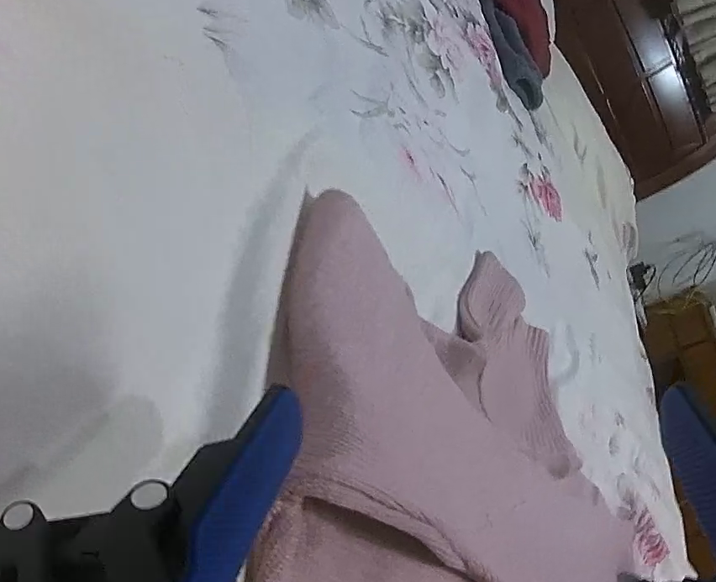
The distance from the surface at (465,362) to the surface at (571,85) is 128.6 cm.
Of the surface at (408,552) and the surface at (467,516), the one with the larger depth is the surface at (467,516).
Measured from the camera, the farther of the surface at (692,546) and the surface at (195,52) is the surface at (692,546).
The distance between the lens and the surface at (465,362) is 37.6 cm.
